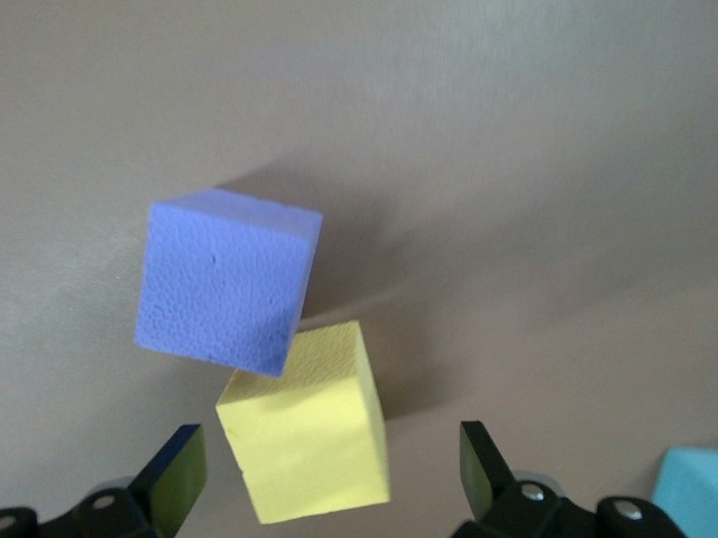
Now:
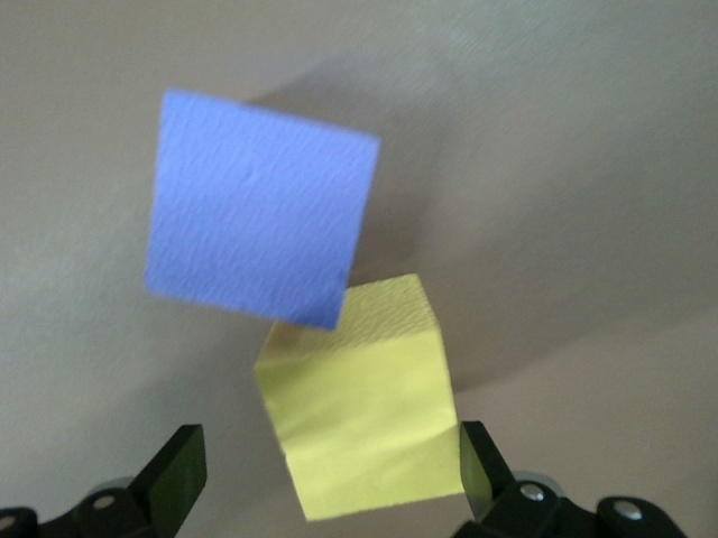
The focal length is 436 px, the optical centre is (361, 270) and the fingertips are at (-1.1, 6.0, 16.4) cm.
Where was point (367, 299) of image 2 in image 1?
[314, 344]
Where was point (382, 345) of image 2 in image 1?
[314, 388]
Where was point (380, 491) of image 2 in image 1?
[319, 501]
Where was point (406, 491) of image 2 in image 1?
[339, 501]
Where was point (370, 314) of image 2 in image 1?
[312, 359]
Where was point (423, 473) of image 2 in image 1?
[352, 487]
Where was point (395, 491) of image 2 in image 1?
[330, 501]
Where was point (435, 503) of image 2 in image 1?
[365, 510]
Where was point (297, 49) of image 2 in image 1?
[262, 145]
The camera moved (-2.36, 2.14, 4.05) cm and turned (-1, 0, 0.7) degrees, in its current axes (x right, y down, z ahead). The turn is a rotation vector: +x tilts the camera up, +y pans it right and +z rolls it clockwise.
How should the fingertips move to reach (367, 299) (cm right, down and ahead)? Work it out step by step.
Same point in image 1: (314, 344)
Lens distortion: small
Corrected for the turn = (314, 344) rotated by (1, 0, -0.7) degrees = (315, 337)
Parallax in x = 315 − 367 = -52 px
Pixels from centre = 315 − 361 = -46 px
Depth = (focal length × move right − pixels from centre × move ahead) ÷ parallax = (436 × (-2.36) − (-46) × 4.05) ÷ (-52) = (-1028.96 − (-186.3)) ÷ (-52) = -842.66 ÷ (-52) = 16.2 cm
Right of the camera = (x − centre x) × depth ÷ focal length = (367 − 361) × 16.2 ÷ 436 = 0.2 cm
Down from the camera = (y − centre y) × depth ÷ focal length = (299 − 270) × 16.2 ÷ 436 = 1.1 cm
Offset = (right, down, depth) − fingertips = (0.2, 1.1, 16.2) − (-1.1, 6.0, 16.4) = (1.3, -4.9, -0.2) cm
Between the fingers? no
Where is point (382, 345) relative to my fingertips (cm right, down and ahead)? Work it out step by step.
Same point in image 1: (314, 388)
Lens distortion: small
Corrected for the turn = (314, 388) rotated by (1, 0, -0.7) degrees = (316, 380)
Parallax in x = 316 − 382 = -66 px
Pixels from centre = 316 − 361 = -45 px
Depth = (focal length × move right − pixels from centre × move ahead) ÷ parallax = (436 × (-2.36) − (-45) × 4.05) ÷ (-66) = (-1028.96 − (-182.25)) ÷ (-66) = -846.71 ÷ (-66) = 12.8 cm
Right of the camera = (x − centre x) × depth ÷ focal length = (382 − 361) × 12.8 ÷ 436 = 0.6 cm
Down from the camera = (y − centre y) × depth ÷ focal length = (345 − 270) × 12.8 ÷ 436 = 2.2 cm
Offset = (right, down, depth) − fingertips = (0.6, 2.2, 12.8) − (-1.1, 6.0, 16.4) = (1.7, -3.8, -3.6) cm
Between the fingers? no
